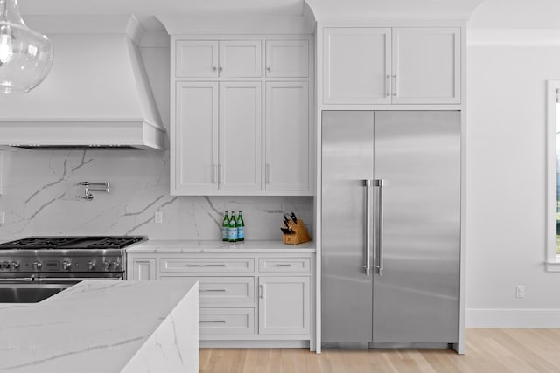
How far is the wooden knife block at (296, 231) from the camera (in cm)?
398.2
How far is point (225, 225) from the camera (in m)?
4.191
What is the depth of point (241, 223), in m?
4.184
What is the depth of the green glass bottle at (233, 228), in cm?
410.5
